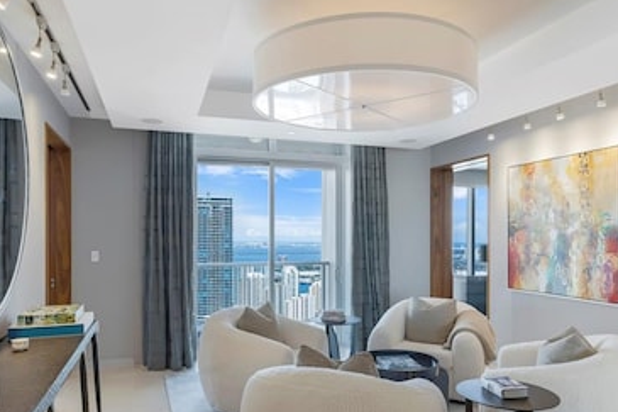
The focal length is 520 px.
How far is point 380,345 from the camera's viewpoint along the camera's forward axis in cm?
457

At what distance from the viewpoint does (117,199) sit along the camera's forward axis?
220 inches

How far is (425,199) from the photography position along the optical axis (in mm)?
6742

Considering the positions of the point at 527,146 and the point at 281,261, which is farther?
the point at 281,261

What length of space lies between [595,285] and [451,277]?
2671 mm

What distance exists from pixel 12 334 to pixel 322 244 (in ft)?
14.0

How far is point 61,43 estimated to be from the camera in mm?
3346

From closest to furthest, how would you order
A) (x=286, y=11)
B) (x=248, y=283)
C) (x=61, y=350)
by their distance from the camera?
(x=61, y=350), (x=286, y=11), (x=248, y=283)

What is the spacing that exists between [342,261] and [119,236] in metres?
2.66

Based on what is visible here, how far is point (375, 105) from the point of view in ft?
10.6

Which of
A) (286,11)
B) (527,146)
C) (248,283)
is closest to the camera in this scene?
(286,11)

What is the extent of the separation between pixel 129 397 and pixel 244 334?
4.58 feet

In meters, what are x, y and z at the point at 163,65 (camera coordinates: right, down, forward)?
(-0.89, -0.85, 3.25)

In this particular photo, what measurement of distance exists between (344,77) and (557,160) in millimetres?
2865

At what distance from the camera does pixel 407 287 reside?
6608 mm

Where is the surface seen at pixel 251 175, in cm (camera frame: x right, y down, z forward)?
(-68, -35, 625)

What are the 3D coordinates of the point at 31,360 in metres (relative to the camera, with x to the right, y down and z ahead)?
(-1.23, 0.69, 2.29)

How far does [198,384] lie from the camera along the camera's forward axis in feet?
15.8

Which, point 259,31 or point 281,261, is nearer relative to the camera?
point 259,31

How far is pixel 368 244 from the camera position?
6363mm

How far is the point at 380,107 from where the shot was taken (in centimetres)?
328

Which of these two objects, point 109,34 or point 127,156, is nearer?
point 109,34

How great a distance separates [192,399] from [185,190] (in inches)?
87.7
